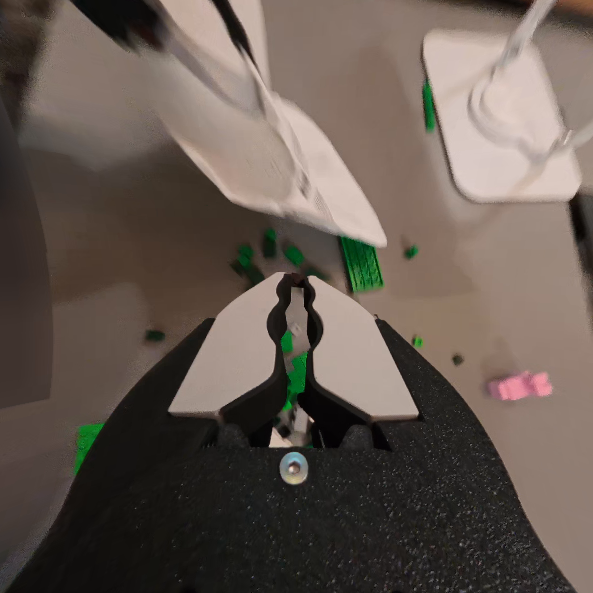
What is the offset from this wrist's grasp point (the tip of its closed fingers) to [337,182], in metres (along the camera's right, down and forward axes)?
(0.035, -0.087, 0.068)

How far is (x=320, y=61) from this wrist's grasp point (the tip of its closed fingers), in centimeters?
29.9

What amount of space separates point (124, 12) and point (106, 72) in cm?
20.8

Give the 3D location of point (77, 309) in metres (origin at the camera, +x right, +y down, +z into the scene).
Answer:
(-0.178, 0.010, 0.202)

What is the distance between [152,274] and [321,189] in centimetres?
15.9

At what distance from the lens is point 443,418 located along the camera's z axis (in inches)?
2.44

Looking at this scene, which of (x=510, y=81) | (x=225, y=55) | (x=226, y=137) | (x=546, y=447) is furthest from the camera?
(x=510, y=81)

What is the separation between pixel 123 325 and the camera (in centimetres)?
20.4

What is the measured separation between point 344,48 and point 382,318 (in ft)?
1.058

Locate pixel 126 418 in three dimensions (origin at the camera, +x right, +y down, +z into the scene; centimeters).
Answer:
(-4.2, 3.0, 6.1)

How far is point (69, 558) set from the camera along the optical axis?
0.127 ft

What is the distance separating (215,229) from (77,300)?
0.126 meters

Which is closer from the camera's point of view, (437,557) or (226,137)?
(437,557)

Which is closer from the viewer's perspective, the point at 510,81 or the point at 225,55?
the point at 225,55

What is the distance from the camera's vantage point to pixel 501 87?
301mm

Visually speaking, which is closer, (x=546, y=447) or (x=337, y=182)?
(x=337, y=182)

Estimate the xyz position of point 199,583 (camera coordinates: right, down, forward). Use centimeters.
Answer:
(-1.4, 4.2, 3.7)

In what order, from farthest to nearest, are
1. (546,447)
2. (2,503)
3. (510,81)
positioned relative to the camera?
1. (510,81)
2. (546,447)
3. (2,503)

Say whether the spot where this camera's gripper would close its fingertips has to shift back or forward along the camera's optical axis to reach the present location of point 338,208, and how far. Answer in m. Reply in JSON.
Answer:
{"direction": "forward", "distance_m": 0.043}

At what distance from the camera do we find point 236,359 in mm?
78

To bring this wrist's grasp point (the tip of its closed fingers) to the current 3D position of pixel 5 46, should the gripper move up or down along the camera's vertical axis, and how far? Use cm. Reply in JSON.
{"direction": "up", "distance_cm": 23.0}

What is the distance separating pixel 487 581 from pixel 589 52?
0.638 metres

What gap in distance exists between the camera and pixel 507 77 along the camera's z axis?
1.033 ft

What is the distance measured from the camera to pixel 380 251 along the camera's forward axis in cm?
25.0

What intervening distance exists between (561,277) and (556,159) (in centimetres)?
14.9

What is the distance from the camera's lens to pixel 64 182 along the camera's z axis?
0.725ft

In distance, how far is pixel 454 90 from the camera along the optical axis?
302mm
